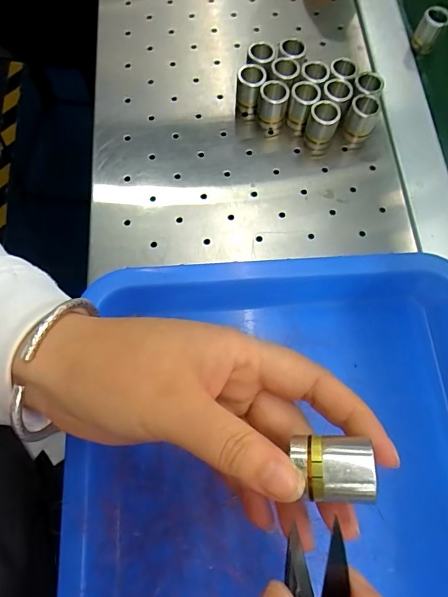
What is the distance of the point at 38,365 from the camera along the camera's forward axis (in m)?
0.165

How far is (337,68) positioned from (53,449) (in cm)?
37.3

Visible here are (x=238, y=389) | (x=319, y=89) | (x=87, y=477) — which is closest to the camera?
(x=238, y=389)

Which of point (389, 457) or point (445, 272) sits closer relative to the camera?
point (389, 457)

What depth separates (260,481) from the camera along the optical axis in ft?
0.475

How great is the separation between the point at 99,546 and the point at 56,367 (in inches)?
4.66

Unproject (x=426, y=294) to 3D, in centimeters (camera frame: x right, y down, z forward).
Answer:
(13.7, -0.3, 28.3)

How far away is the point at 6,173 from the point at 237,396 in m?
1.130

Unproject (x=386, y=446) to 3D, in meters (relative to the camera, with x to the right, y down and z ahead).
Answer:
(0.063, 0.057, 0.162)

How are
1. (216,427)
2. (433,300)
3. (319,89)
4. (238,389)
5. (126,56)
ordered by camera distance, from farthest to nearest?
(126,56) > (319,89) > (433,300) > (238,389) > (216,427)

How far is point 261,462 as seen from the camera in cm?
14.6

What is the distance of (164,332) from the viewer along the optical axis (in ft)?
0.554

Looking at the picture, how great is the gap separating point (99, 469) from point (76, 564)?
0.149ft

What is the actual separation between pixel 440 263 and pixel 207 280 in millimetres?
154

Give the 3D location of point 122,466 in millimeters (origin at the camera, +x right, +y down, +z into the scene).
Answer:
(-56, 93, 231)

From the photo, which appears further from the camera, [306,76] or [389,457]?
[306,76]

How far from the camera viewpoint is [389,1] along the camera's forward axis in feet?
1.315

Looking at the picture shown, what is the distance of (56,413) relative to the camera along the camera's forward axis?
0.578 ft

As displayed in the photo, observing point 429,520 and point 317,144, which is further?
point 317,144

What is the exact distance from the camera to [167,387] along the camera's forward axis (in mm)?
152

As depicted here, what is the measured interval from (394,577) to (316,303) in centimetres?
16.9

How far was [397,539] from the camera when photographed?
0.814 ft

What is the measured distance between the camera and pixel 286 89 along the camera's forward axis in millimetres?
320
